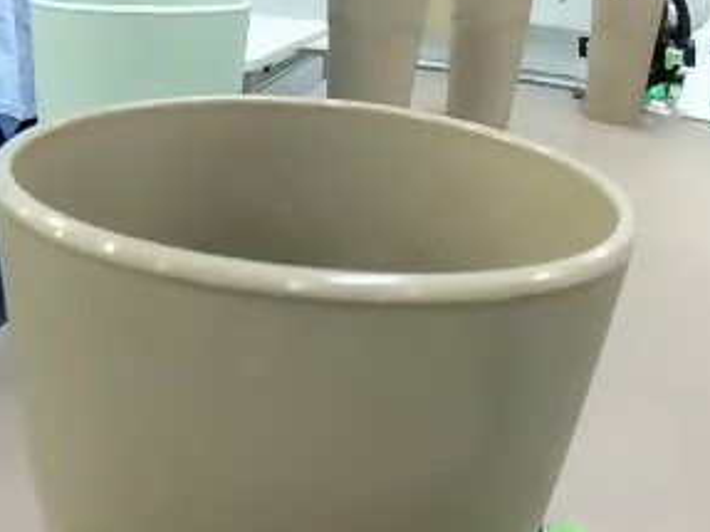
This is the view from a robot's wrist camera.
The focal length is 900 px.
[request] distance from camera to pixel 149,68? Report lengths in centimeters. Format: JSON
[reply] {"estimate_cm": 30.8}
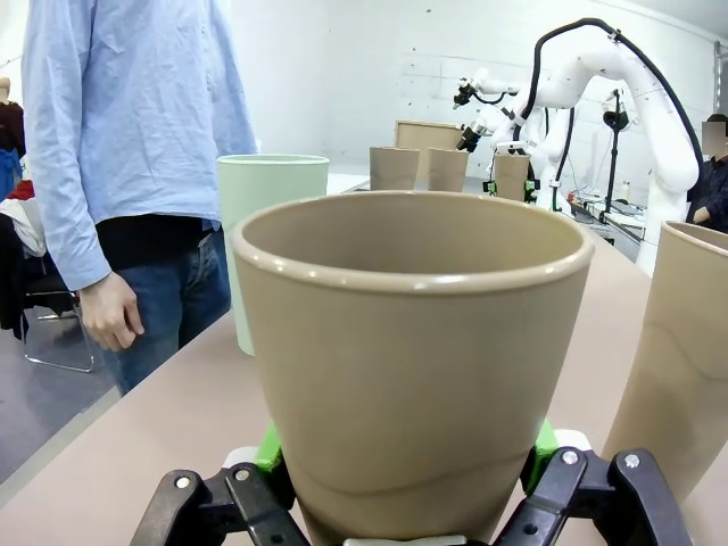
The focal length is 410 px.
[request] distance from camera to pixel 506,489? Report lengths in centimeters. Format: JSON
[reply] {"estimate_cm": 8.7}
